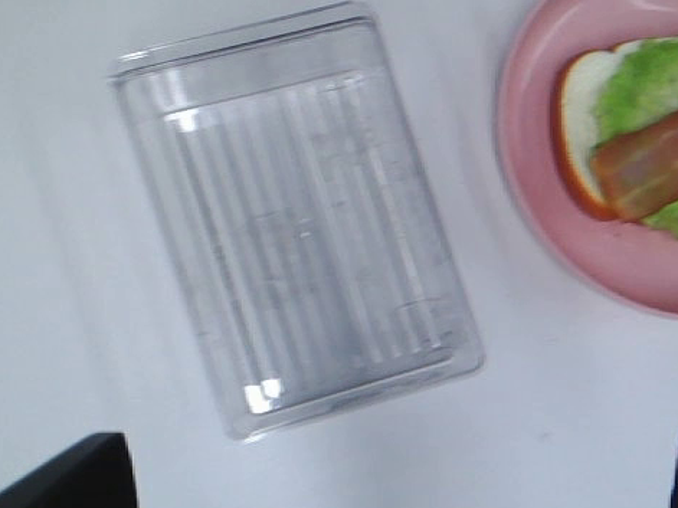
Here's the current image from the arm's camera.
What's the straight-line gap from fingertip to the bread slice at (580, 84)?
approx. 12.7 inches
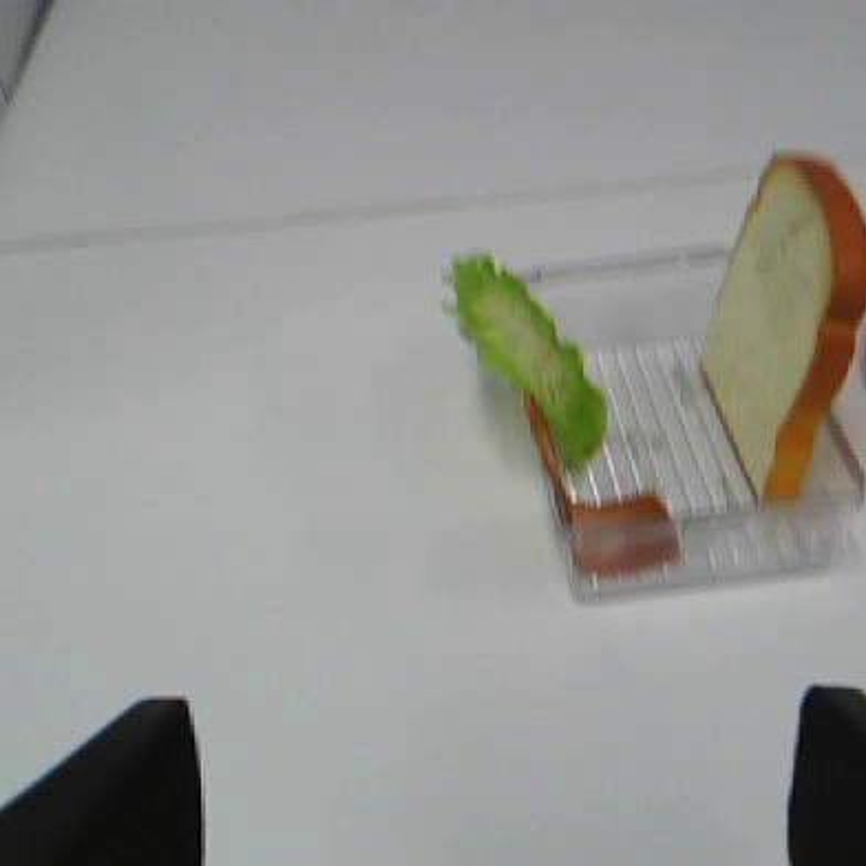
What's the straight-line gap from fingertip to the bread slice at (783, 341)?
approx. 15.7 inches
